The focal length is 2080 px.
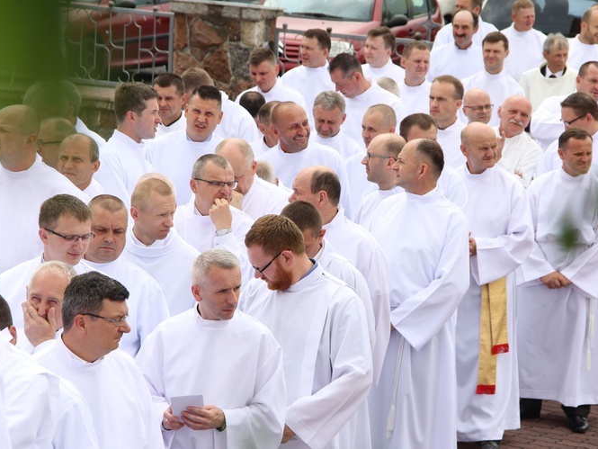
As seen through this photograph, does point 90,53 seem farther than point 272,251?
No

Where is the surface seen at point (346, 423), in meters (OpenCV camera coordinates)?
(0.24, 1.00, 10.49)

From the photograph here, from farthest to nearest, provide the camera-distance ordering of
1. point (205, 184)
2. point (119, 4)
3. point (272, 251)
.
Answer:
1. point (205, 184)
2. point (272, 251)
3. point (119, 4)

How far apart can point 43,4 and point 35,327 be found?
25.5 ft

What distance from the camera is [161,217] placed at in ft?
36.7

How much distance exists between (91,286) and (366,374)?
2102 mm

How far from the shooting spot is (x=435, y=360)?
42.8ft

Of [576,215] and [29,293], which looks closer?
[576,215]

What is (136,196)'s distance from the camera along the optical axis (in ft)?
36.8

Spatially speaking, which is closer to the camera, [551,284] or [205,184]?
[205,184]

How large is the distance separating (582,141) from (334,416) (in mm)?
4421

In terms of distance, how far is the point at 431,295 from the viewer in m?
12.5

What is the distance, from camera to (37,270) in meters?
8.90

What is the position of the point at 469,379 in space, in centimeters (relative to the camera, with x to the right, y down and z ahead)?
(120, 109, 1466)

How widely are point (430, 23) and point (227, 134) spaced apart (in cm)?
1039

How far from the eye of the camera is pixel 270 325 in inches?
396

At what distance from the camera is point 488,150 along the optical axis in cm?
1435

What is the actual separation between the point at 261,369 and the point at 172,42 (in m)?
13.7

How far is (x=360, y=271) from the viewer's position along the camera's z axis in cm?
1163

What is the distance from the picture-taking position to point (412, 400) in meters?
12.9

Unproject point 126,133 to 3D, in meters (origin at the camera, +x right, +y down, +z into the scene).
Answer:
(-1.16, -0.61, 14.00)

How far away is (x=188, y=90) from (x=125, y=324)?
10107mm

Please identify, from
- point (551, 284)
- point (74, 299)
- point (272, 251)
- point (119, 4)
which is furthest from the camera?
point (551, 284)
